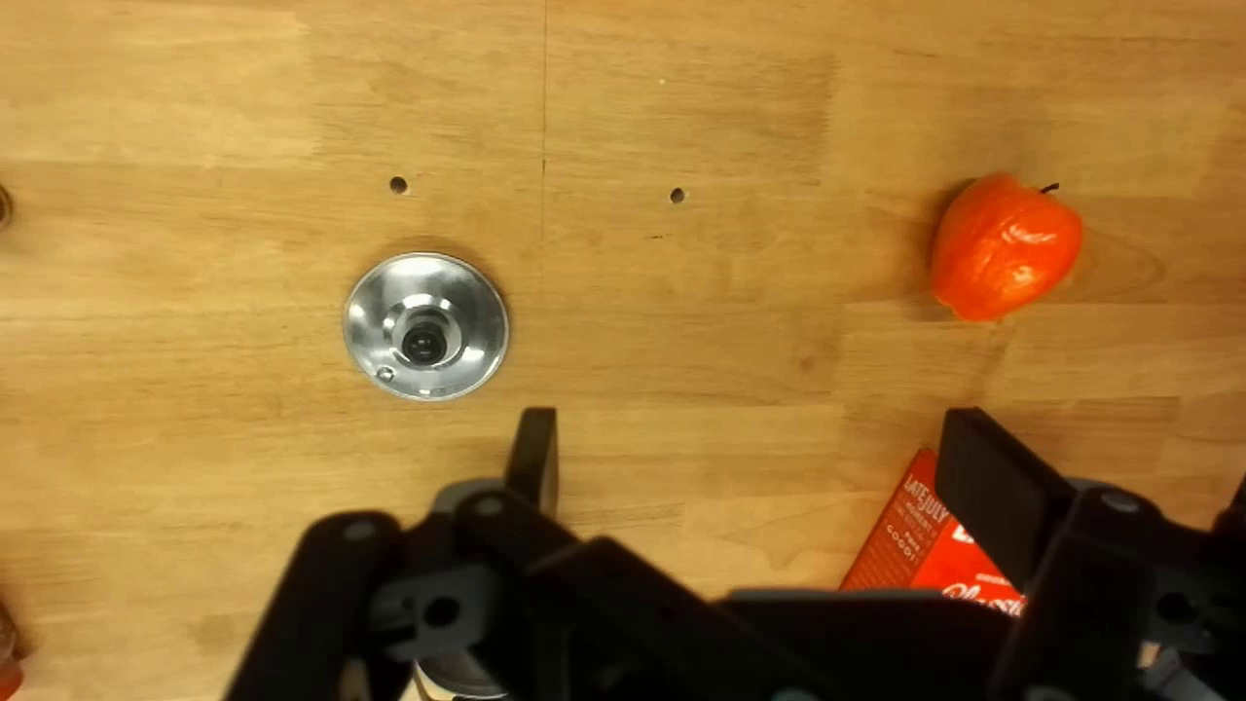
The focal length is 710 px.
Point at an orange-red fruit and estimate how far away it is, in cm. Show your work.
Pixel: (1009, 232)
Edge pixels: (944, 215), (1051, 288)
Size in pixels = √((1051 - 944)² + (288 - 215)²) = 130 px
Real size ≈ 7.3 cm
Distance = focal length × real size / size in pixels = 710 × 7.3 / 130 = 39.9 cm
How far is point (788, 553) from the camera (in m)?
0.556
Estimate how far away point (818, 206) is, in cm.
43.9
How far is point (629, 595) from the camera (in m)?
0.086
